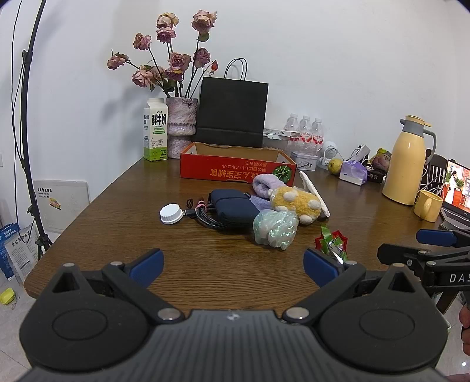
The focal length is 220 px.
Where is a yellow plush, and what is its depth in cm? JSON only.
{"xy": [284, 198], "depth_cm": 39.0}
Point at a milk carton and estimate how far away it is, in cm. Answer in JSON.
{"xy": [155, 113], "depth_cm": 70.2}
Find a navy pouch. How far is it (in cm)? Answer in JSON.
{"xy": [234, 207], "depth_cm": 36.2}
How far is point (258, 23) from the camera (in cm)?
73.2
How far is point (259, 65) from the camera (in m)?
0.812
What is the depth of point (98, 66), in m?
0.724
